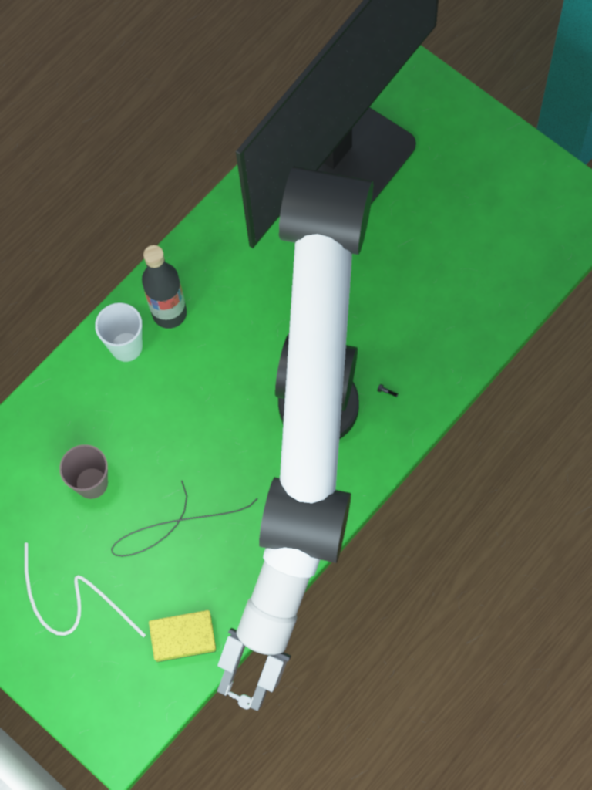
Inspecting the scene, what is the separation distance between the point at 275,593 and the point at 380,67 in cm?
92.5

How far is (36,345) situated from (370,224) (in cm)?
101.3

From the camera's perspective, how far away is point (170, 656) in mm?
2497

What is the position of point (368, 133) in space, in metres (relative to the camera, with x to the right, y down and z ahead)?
(0.126, -0.457, 2.815)

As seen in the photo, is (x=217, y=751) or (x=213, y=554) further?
(x=217, y=751)

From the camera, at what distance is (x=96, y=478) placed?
262.1cm

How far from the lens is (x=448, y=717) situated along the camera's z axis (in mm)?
3181

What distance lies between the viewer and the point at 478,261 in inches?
107.65

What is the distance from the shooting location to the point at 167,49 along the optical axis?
146.73 inches

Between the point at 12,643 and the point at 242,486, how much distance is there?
17.34 inches

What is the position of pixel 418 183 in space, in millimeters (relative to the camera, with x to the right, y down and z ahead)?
(213, -365, 2789)

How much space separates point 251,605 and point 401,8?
985 millimetres

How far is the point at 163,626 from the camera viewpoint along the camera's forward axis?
8.241ft

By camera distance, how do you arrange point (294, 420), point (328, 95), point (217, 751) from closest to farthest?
point (294, 420)
point (328, 95)
point (217, 751)

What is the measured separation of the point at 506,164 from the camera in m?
2.796

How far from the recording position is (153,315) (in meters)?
2.685

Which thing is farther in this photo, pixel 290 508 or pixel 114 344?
pixel 114 344
